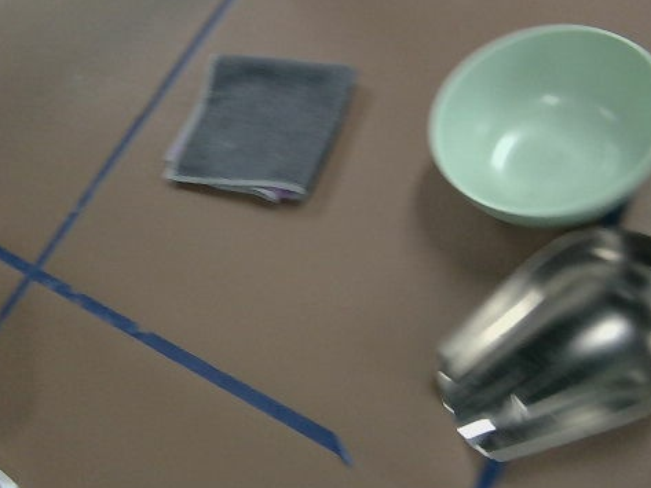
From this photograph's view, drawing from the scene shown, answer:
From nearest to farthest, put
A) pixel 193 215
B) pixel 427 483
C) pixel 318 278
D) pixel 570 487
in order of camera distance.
pixel 570 487 → pixel 427 483 → pixel 318 278 → pixel 193 215

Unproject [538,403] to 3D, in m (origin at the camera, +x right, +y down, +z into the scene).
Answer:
(0.111, 0.083, 0.327)

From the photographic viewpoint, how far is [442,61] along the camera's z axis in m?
0.47

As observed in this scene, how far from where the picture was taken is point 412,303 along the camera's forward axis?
39.7 cm

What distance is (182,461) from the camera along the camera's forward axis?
408 millimetres

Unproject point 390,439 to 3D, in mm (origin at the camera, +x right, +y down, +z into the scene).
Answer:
(37, 113, 367)

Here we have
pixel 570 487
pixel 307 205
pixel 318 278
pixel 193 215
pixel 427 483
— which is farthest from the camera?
pixel 193 215

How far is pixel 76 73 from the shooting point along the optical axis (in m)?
0.62

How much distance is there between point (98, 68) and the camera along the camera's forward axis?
24.11 inches

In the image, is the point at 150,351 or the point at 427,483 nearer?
the point at 427,483

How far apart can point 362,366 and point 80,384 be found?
0.21 metres

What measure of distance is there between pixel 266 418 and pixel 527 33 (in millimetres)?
293

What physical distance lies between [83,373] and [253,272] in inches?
5.59

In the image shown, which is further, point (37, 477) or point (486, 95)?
point (37, 477)

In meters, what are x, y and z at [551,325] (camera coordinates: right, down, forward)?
(0.118, 0.043, 0.328)

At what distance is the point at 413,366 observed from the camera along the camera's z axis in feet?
1.25

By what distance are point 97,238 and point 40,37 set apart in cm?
27.9

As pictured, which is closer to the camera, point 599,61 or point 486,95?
point 599,61

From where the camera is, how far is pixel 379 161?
1.482 ft

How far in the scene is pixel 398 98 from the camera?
470 mm

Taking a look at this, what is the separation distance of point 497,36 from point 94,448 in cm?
40.4

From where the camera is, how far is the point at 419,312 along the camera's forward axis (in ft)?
1.29

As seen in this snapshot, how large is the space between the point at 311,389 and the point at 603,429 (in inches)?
6.67
